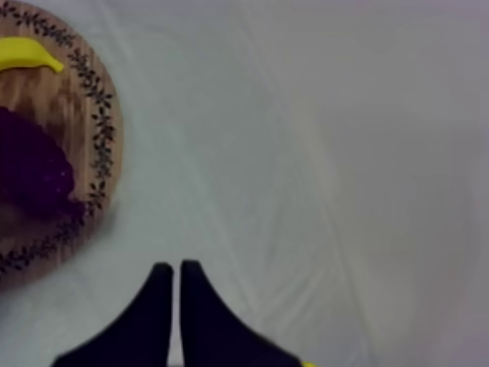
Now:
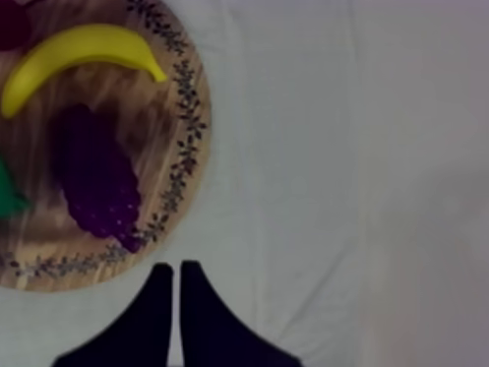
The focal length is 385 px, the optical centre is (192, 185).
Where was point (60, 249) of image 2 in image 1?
[17, 241]
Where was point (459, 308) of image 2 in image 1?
[420, 181]
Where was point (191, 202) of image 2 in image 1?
[121, 165]
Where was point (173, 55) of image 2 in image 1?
[65, 48]
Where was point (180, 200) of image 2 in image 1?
[110, 164]
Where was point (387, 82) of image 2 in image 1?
[265, 17]
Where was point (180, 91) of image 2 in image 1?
[80, 74]
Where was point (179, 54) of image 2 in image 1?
[70, 46]
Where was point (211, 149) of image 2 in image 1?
[123, 115]
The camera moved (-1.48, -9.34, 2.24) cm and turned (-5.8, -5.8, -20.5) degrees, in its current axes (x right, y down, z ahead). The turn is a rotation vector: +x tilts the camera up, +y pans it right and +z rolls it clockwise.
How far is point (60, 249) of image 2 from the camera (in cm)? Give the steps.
Same point in image 1: (17, 241)
Lens distortion: too large to triangulate
Depth by eye ~ 32.5 cm
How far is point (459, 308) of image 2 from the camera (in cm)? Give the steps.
Same point in image 1: (420, 181)
Lens distortion: too large to triangulate
Depth by eye ~ 38.4 cm
